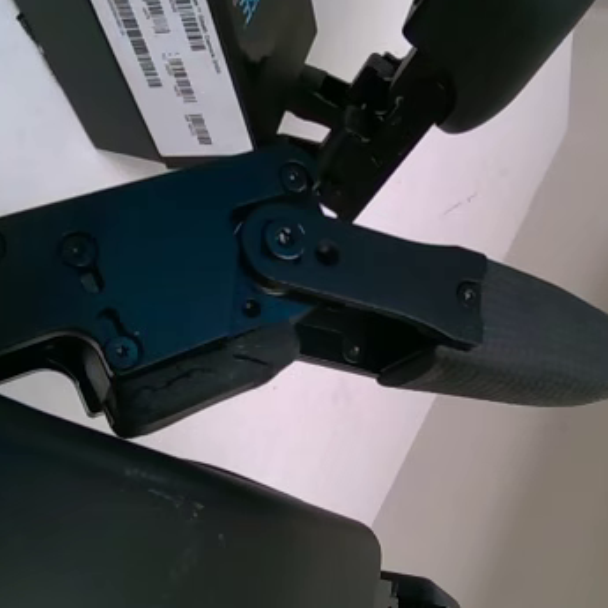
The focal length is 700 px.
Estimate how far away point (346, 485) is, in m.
0.647
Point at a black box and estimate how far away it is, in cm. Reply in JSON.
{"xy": [143, 16], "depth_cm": 21.1}
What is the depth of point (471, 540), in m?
1.028
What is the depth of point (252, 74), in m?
0.232
